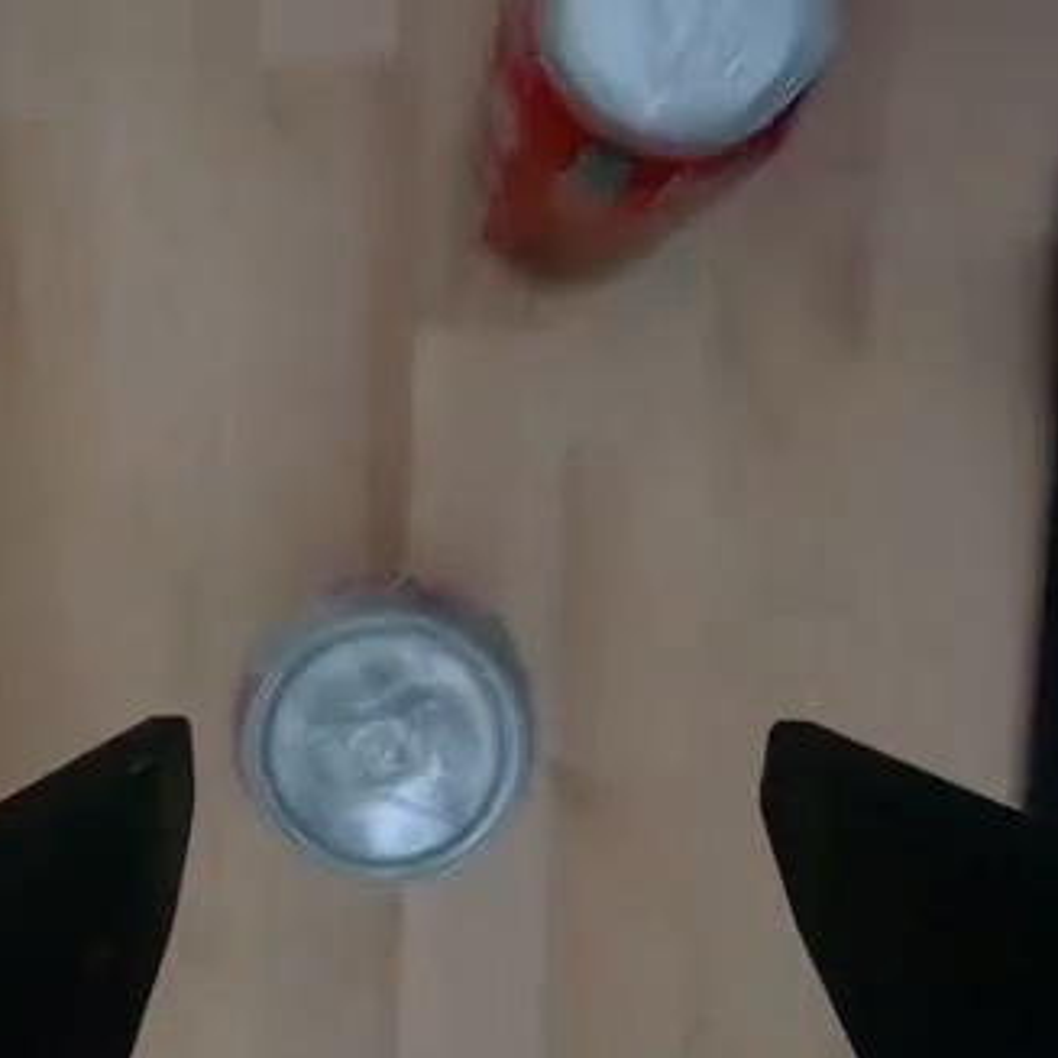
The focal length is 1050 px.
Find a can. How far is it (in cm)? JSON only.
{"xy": [380, 716], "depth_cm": 20.3}
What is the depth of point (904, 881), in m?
0.082
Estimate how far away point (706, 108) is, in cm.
19.1
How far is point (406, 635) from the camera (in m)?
0.203
